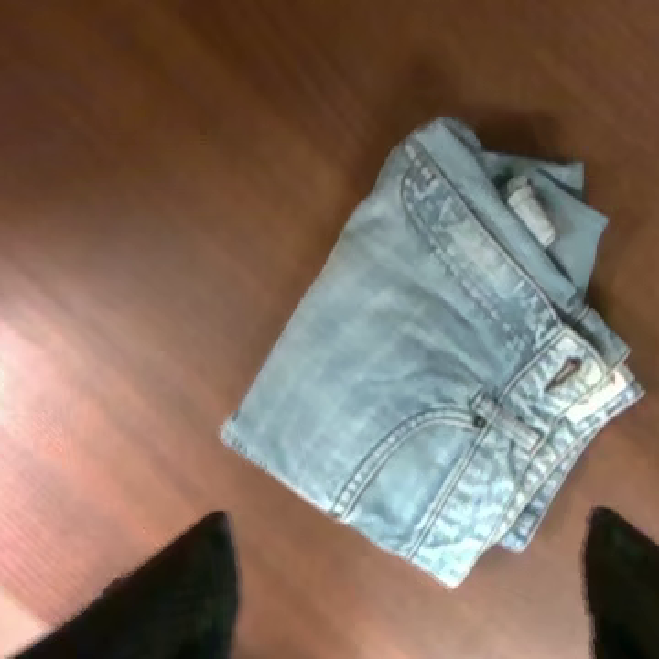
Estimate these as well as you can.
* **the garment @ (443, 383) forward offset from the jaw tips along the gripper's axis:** 25 cm
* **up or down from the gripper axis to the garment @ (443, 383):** down
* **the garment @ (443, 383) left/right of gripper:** right
